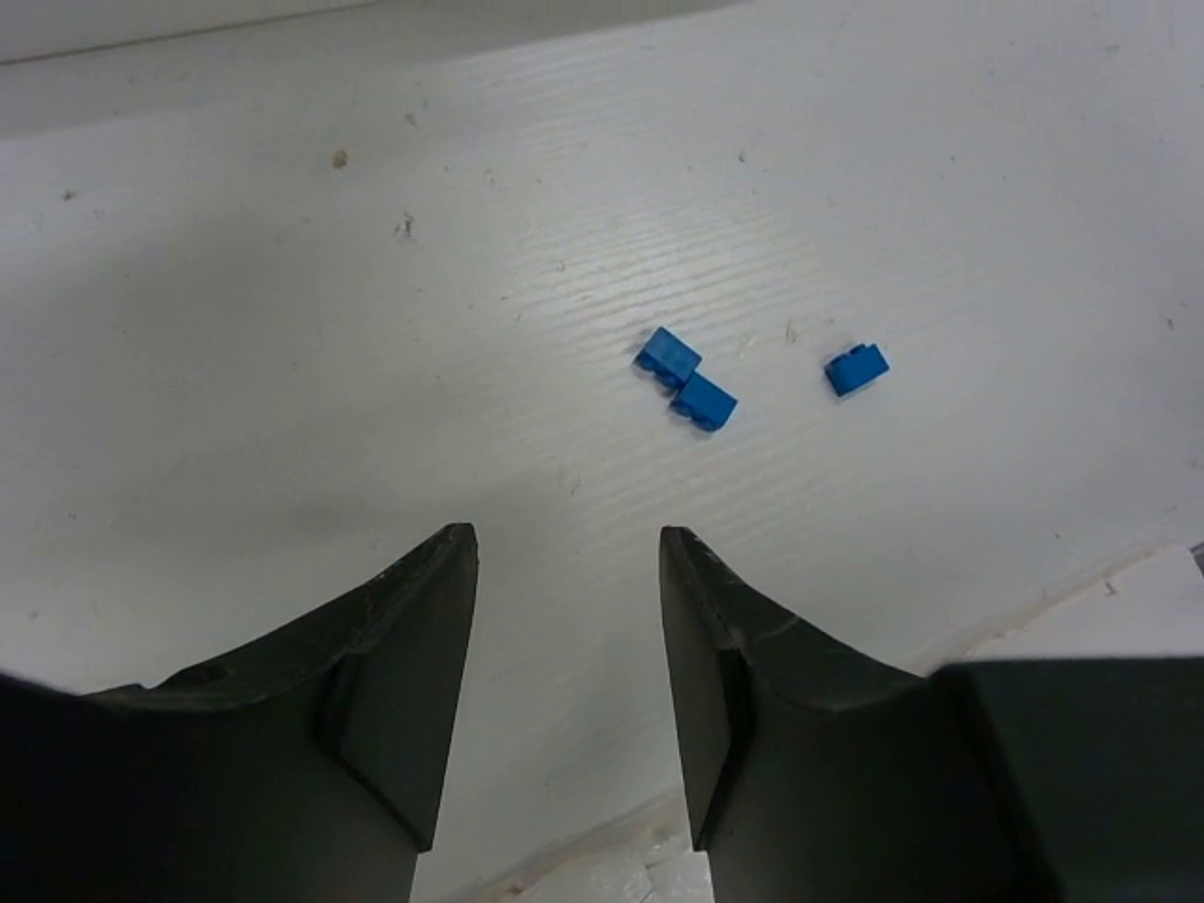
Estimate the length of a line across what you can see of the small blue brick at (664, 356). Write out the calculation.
Actual size ≈ 1.6 cm
Edges: (646, 343), (690, 375)
Size in the image = √((690 − 646)² + (375 − 343)²) = 54 px
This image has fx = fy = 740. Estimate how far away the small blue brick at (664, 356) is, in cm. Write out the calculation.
Depth = focal length × actual size / size in the image = 740 × 1.6 / 54 = 21.9 cm
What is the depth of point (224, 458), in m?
0.190
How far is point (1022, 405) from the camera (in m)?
0.244
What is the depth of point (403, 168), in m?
0.212
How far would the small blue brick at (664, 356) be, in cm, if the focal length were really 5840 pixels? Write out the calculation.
Depth = focal length × actual size / size in the image = 5840 × 1.6 / 54 = 173.0 cm
